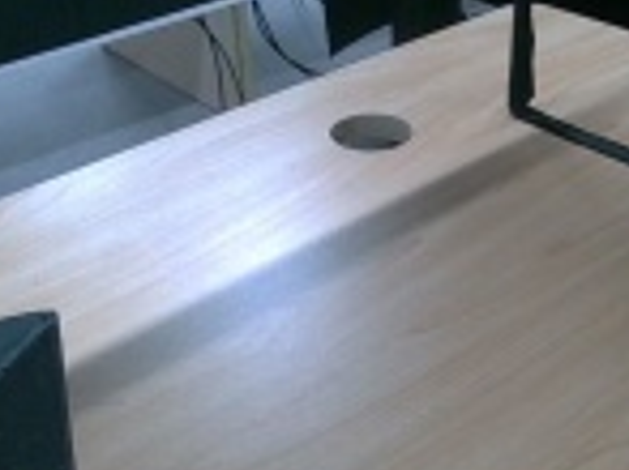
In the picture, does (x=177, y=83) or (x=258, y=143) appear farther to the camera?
(x=177, y=83)

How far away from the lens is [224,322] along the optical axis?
1.757 feet

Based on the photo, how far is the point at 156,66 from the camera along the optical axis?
2.555m

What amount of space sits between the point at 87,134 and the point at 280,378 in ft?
6.146

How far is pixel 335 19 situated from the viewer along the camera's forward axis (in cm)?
209.1

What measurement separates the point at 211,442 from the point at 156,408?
40 millimetres

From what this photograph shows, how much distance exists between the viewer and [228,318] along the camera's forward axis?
541 millimetres

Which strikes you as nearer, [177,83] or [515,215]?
[515,215]

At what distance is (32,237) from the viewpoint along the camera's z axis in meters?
0.630

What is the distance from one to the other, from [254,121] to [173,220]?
6.51 inches

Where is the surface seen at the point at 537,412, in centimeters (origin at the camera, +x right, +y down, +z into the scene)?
(11.3, 9.0, 46.1)

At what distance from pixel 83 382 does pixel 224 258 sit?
13.6cm

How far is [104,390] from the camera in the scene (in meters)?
0.489

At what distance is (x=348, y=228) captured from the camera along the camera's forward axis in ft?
2.043

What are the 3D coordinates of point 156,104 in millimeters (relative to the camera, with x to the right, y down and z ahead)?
(-397, -327, 2417)

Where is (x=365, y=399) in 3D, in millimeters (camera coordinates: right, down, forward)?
(27, 85, 475)

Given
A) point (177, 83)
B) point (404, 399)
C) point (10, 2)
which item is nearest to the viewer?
point (10, 2)

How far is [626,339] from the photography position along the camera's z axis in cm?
50.8

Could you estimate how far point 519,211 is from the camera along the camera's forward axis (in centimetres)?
63.7

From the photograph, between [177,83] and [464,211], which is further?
[177,83]

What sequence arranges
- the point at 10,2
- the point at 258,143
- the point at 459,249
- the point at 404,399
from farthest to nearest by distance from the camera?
the point at 258,143 > the point at 459,249 > the point at 404,399 > the point at 10,2

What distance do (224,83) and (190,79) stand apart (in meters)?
0.194

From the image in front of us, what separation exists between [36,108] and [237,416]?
207.9 centimetres
